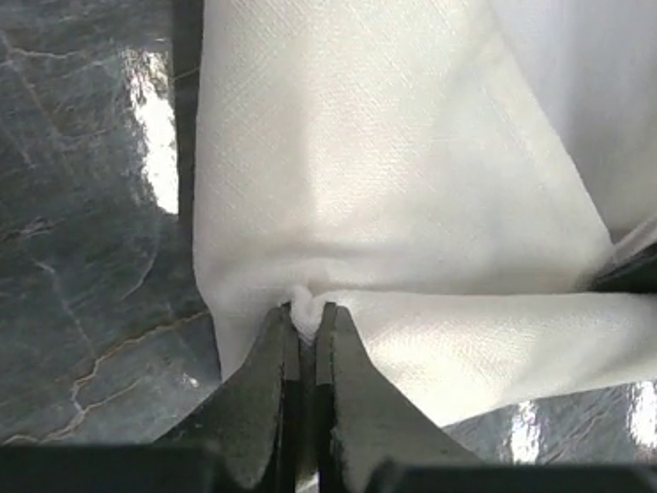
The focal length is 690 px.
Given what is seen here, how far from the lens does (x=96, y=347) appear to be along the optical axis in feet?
0.47

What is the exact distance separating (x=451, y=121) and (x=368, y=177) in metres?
0.03

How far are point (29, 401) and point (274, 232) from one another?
0.06 m

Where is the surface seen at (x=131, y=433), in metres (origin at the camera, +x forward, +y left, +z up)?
(0.154, 0.044, -0.042)

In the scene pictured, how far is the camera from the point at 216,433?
8.2 centimetres

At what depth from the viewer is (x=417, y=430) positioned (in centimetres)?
8.4

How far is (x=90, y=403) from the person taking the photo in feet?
0.48

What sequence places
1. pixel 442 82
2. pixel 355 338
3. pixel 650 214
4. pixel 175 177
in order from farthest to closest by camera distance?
pixel 650 214 → pixel 442 82 → pixel 175 177 → pixel 355 338

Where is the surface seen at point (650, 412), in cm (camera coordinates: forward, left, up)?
(27.1, -12.5, -6.5)

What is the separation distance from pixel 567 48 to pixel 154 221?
0.399ft

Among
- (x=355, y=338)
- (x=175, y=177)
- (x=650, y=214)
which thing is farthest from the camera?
(x=650, y=214)

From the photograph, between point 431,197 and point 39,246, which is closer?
point 39,246

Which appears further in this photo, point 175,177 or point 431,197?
point 431,197

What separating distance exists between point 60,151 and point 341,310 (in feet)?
0.21

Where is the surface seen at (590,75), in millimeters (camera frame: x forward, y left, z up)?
(196, -74, 49)

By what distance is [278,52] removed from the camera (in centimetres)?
14.1

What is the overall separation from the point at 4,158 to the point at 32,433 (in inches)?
2.26

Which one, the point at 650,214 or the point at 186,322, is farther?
the point at 650,214

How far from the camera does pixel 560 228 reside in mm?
194

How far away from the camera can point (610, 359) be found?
196 mm

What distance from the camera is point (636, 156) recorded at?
0.692 feet

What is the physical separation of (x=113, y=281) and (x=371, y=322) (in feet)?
0.20

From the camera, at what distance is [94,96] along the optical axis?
13.0 cm
